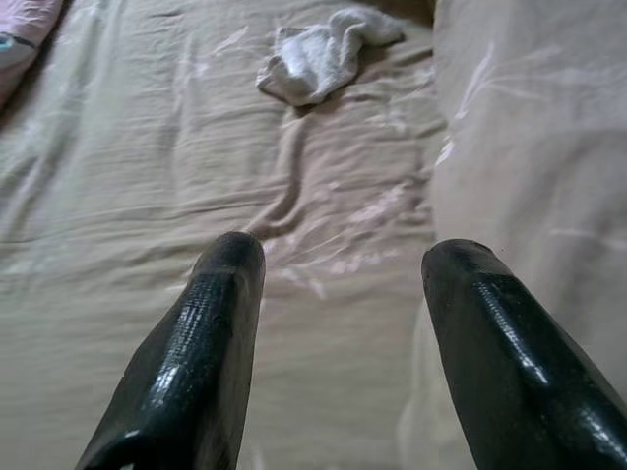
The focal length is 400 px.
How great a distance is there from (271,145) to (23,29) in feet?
1.604

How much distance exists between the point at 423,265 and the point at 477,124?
0.929 feet

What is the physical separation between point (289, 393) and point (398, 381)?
0.291 ft

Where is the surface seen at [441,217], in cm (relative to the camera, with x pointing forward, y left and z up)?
(32.0, -10.4, 1.4)

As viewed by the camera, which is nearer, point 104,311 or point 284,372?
point 284,372

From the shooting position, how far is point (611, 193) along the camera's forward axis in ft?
0.816

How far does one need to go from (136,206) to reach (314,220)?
0.216 meters

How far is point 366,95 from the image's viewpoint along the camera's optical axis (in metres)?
0.520

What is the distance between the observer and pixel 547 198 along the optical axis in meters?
0.258

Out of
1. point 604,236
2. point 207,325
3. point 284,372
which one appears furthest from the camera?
point 284,372

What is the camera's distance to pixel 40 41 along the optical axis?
0.660m

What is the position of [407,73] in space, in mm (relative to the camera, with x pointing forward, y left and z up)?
(530, -126, 218)

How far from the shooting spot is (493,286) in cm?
7.2

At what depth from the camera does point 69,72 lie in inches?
24.93

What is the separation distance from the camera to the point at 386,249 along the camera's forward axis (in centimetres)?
39.1

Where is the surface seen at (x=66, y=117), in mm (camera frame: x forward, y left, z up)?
(573, 360, 171)

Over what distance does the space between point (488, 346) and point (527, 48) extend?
38.4 cm

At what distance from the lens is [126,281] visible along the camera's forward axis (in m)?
0.413

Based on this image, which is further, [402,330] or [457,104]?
[457,104]

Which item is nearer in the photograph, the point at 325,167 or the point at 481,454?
the point at 481,454

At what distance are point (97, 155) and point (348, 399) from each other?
0.446 metres

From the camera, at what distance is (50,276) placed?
0.428 m

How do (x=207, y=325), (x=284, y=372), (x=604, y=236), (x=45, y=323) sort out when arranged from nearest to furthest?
(x=207, y=325) < (x=604, y=236) < (x=284, y=372) < (x=45, y=323)
